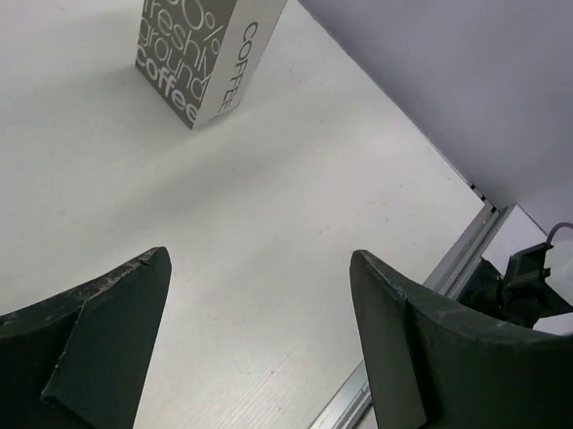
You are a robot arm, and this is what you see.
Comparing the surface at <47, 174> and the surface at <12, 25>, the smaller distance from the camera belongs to the surface at <47, 174>.
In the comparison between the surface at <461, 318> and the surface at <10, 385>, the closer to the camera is the surface at <10, 385>.
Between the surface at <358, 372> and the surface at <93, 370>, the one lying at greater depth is the surface at <358, 372>.
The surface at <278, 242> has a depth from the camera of 50cm.
